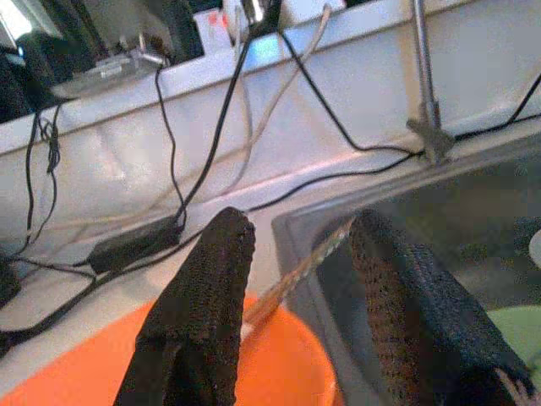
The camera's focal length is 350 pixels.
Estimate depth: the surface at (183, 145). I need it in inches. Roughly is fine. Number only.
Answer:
20
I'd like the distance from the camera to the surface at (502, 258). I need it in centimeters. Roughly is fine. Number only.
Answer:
50
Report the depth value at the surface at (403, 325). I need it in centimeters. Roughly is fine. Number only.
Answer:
7
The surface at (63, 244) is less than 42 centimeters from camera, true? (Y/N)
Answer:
N
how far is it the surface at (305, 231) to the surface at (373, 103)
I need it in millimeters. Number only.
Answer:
237
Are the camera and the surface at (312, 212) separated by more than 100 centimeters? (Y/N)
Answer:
N
